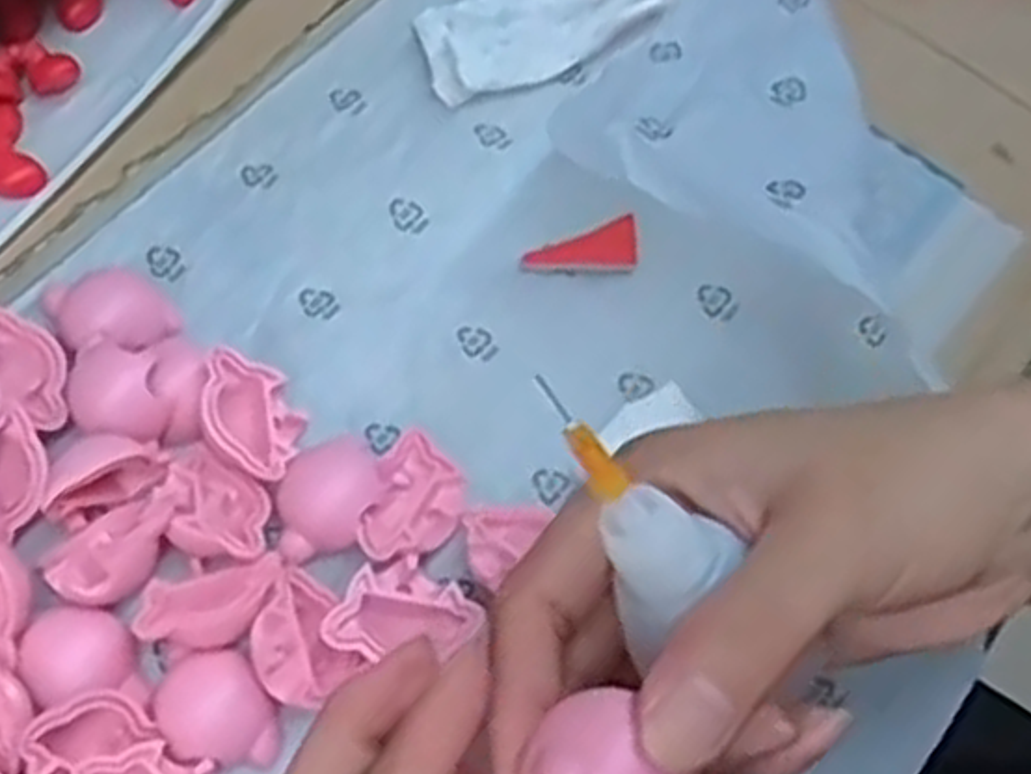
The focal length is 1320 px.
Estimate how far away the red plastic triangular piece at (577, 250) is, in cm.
37.7
